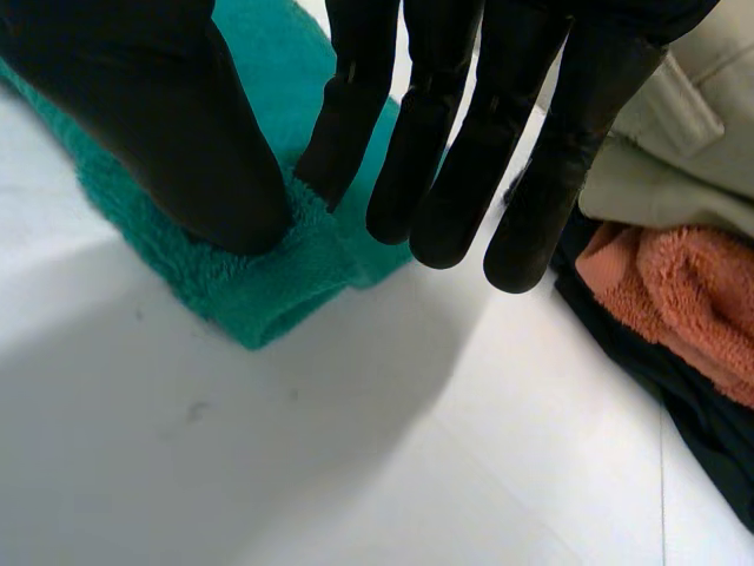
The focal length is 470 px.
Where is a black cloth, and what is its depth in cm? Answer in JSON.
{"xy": [715, 427], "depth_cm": 20.0}
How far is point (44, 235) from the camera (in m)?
0.112
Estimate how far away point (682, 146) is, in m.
0.157
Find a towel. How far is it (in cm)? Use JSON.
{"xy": [679, 283], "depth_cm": 17.5}
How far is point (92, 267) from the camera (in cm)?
11.3
